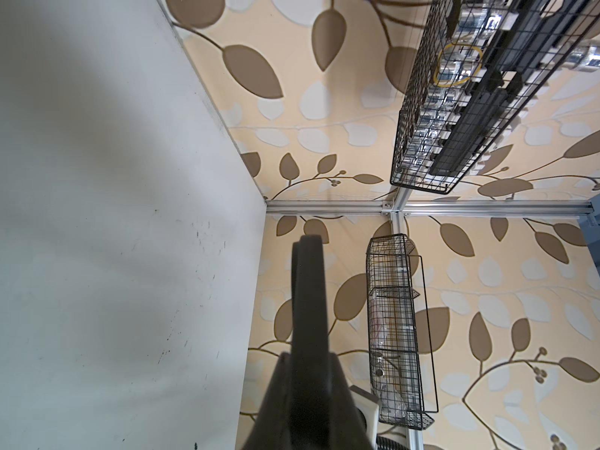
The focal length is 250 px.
How much depth separates the spot at (159, 231) from the spot at (332, 38)? Report lengths in mm. Answer in JSON. -> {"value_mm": 53}
Which is at a greater distance from the camera, the spot at (369, 81) or the spot at (431, 245)? Answer in JSON. -> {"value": "spot at (431, 245)"}
the spot at (209, 18) or the spot at (435, 412) nearer to camera
Answer in JSON. -> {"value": "spot at (209, 18)"}
How far apart, point to point, are the spot at (369, 81) and the spot at (61, 245)? Report lengths in mm. Answer in JSON. -> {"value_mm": 458}
